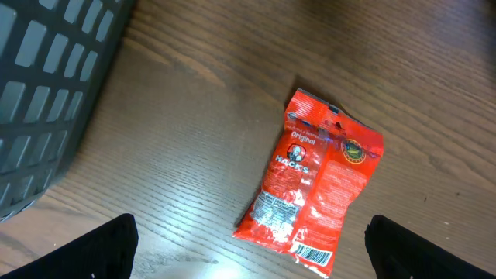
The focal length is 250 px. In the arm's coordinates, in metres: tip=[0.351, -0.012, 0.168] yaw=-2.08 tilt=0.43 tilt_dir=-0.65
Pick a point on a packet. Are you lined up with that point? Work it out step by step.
Packet: pixel (329, 149)
Spot straight below the gripper: (237, 165)
Offset right in the image ~ 0.088 m
Offset up in the image ~ 0.021 m
Image right, in the arm's axes = (cos(yaw), sin(yaw)) = (cos(-2.08), sin(-2.08)) = (-0.487, -0.873)
Image up, in the arm's axes = (-sin(yaw), cos(yaw)) = (0.873, -0.487)
Move = offset right * image right + offset up * image up = 0.088 * (-0.487, -0.873) + 0.021 * (0.873, -0.487) = (-0.025, -0.087) m
New position = tip + move = (0.351, -0.012) + (-0.025, -0.087) = (0.326, -0.099) m
Distance to move = sqrt((-0.025)**2 + (-0.087)**2) = 0.091 m
Lined up (within 0.02 m)? 0.091 >= 0.02, so no
